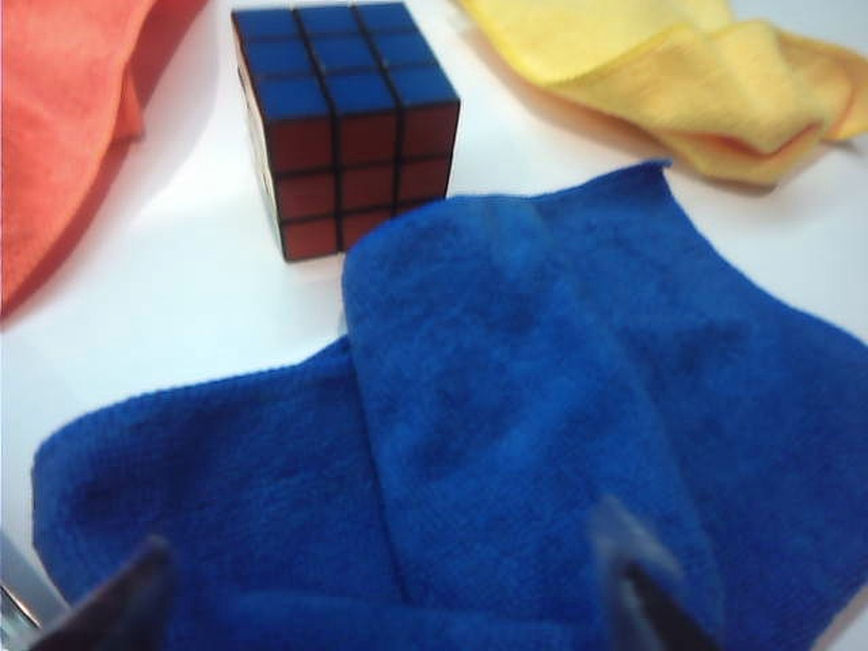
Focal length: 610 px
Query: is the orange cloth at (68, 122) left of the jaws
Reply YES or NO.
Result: YES
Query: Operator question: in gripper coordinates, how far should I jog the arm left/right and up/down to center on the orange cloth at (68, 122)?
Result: It's 122 mm left and 38 mm up.
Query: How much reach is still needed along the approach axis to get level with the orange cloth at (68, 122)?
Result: 154 mm ahead.
